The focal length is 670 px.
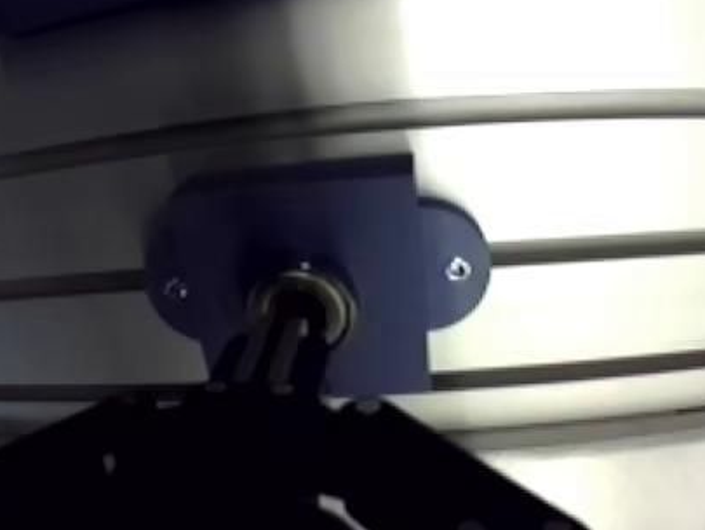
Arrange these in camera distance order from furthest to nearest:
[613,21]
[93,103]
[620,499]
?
[620,499]
[93,103]
[613,21]

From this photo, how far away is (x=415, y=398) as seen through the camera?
24.9 cm

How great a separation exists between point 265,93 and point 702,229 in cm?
15.6

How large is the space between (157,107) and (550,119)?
0.128 m

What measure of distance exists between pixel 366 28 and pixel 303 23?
19 millimetres

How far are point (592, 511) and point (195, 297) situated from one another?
0.183 metres

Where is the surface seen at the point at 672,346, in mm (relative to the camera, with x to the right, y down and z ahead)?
(121, 31, 231)

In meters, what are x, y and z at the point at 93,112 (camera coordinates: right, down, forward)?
(-0.089, -0.052, 0.212)

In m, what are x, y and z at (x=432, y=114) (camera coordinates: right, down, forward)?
(0.025, -0.048, 0.209)

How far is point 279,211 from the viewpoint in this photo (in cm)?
19.7

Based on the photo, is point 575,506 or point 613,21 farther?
point 575,506

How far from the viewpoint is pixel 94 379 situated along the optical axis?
0.847ft

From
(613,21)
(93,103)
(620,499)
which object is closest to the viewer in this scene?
(613,21)

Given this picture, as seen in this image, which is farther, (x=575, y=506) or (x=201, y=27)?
(x=575, y=506)

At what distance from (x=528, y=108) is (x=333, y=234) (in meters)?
0.075

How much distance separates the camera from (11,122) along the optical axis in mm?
216

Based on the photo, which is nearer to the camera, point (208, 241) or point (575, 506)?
point (208, 241)

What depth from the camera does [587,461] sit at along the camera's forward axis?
0.243m

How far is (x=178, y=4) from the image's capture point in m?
0.196

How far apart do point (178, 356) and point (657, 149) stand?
0.619 ft

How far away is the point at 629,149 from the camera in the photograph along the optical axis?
0.203m

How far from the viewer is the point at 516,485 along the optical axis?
0.104 meters

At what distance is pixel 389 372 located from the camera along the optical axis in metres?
0.216
